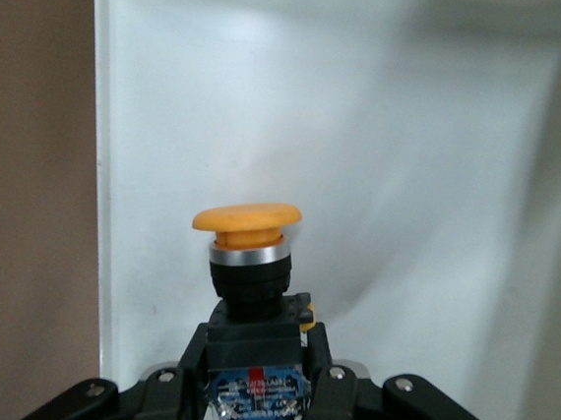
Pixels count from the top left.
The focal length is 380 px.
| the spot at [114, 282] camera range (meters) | 0.19 |
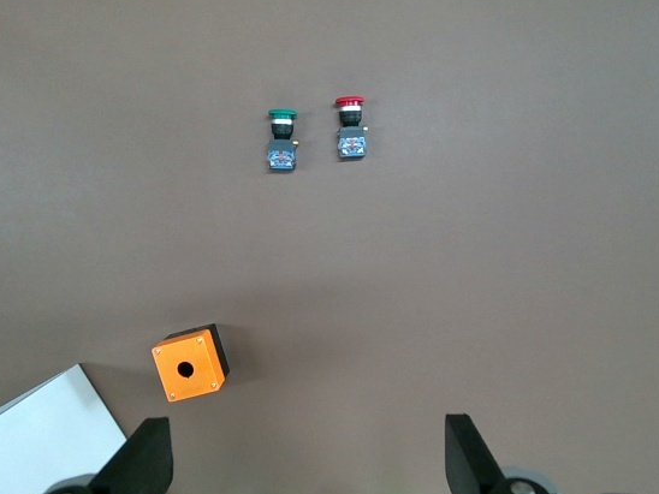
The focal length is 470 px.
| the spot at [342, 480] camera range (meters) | 0.70 |
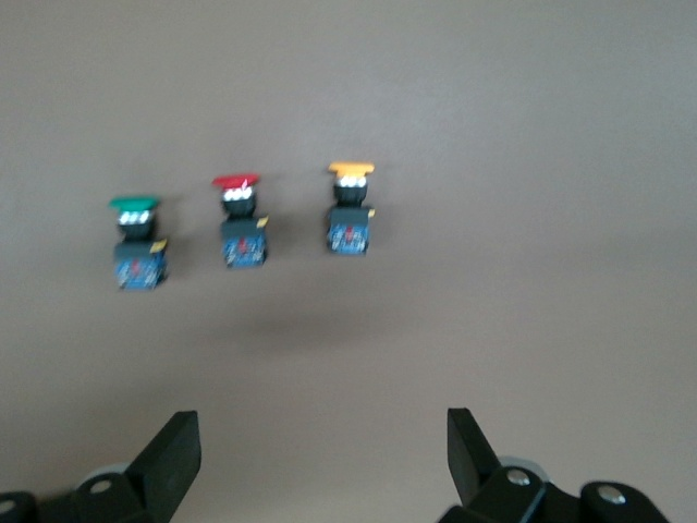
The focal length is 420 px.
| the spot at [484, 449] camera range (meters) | 0.12 |
